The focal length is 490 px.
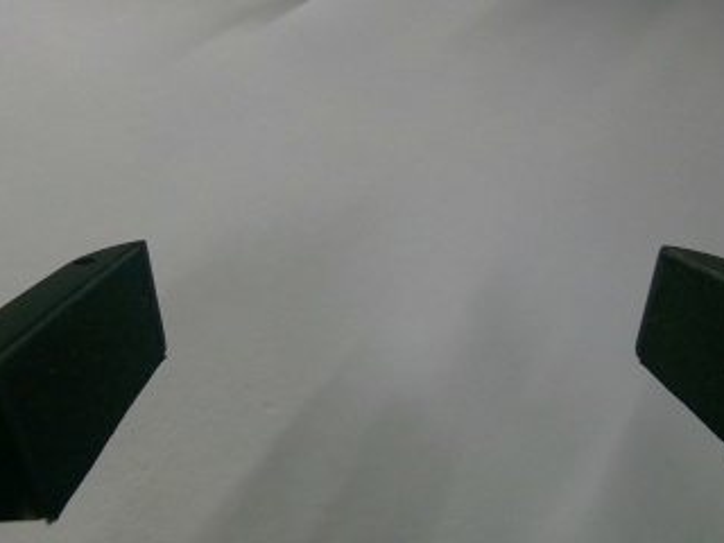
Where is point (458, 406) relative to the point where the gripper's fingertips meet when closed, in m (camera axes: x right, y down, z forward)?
(0.017, 0.036, 0.029)

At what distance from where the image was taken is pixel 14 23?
27.4 centimetres

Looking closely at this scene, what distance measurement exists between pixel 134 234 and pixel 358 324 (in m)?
0.093

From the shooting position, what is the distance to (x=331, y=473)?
0.431 feet

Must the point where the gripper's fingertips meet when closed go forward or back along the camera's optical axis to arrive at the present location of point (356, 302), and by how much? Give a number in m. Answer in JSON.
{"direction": "forward", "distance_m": 0.049}

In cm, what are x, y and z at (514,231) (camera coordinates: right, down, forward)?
(5.4, -1.4, 17.4)

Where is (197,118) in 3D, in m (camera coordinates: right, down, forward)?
(-0.073, -0.068, 0.218)

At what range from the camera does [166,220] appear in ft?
0.607

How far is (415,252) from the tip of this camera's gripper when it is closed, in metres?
0.061

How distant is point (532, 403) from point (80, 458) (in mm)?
113

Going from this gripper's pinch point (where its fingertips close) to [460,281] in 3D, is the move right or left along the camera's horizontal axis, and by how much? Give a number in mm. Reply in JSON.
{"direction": "right", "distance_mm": 22}

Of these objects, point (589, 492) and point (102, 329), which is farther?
point (589, 492)

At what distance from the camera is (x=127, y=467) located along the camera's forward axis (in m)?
0.135

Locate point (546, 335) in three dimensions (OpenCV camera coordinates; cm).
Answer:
(5.7, 2.0, 15.1)

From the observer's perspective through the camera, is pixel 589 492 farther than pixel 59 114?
No

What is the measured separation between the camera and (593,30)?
24.0cm

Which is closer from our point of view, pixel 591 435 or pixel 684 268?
pixel 684 268

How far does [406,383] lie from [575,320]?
0.058 m

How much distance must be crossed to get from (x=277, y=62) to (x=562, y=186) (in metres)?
0.147

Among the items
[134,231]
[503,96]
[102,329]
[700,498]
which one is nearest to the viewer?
[102,329]

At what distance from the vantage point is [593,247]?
168 mm

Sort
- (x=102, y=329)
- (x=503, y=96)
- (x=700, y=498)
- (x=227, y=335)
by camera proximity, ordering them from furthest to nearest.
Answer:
1. (x=503, y=96)
2. (x=227, y=335)
3. (x=700, y=498)
4. (x=102, y=329)

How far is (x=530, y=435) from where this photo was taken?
0.134 meters

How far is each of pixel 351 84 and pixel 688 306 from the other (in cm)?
18.2

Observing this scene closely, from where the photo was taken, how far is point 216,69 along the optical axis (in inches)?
9.40

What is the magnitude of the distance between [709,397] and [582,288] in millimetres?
85

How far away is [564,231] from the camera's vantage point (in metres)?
0.172
